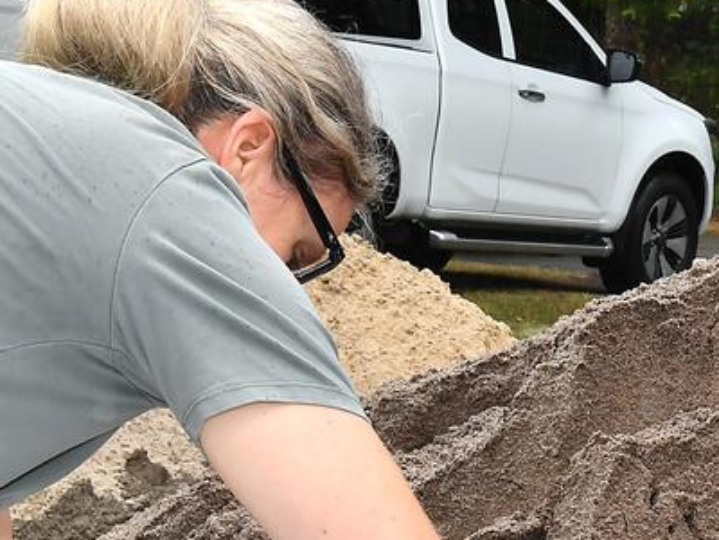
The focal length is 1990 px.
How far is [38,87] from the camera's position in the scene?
1.73 m

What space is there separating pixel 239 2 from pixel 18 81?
0.37 meters

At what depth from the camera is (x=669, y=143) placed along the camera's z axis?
1147cm

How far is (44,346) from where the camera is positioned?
1.71m

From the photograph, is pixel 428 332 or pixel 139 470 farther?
pixel 428 332

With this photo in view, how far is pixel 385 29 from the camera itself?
1081cm

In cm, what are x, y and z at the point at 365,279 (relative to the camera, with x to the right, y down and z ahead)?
(3, 4, 757)

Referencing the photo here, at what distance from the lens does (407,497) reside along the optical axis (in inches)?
63.9

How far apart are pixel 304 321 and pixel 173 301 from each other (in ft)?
0.36

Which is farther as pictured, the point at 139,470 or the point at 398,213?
the point at 398,213

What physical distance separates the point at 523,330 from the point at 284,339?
321 inches

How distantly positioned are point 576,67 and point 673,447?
7593mm

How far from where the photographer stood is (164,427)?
6194mm

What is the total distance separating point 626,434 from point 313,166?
2.08 meters

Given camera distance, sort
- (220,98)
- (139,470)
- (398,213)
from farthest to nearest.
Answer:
(398,213) → (139,470) → (220,98)

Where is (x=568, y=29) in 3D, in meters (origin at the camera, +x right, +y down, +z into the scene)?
(1.19, -1.37, 11.28)

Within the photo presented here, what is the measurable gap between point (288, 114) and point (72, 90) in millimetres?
278

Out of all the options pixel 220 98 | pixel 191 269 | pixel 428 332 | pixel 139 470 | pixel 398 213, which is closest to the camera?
pixel 191 269

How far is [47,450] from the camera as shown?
183cm

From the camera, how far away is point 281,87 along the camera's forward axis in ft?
6.44

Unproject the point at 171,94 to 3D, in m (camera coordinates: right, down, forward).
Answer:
(-0.18, -0.17, 1.93)

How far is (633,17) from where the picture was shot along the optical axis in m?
13.7
